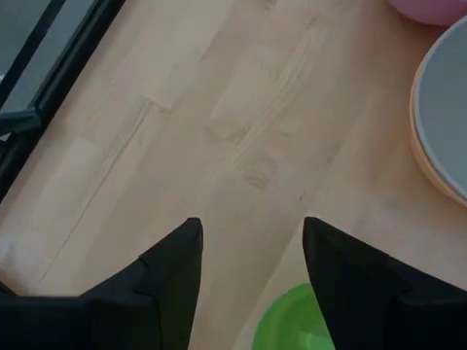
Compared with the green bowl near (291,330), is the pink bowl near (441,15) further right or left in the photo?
right
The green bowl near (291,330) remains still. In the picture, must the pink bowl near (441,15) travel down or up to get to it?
down
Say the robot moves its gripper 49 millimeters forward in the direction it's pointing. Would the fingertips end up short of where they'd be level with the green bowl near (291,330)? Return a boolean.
True
